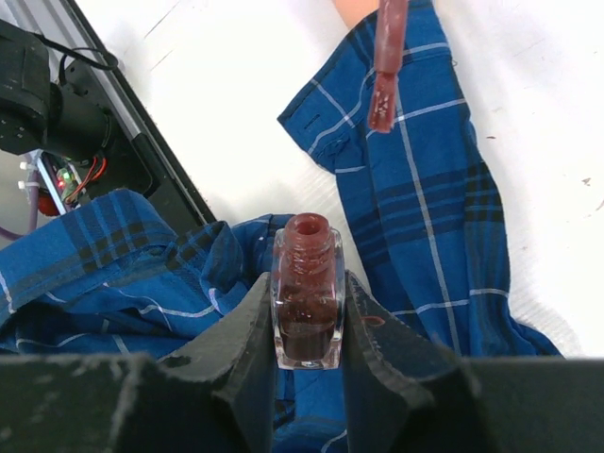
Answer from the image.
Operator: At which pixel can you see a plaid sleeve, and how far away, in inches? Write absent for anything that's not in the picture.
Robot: <423, 189>, 10.2 inches
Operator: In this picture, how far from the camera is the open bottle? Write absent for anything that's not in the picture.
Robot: 4.2 inches
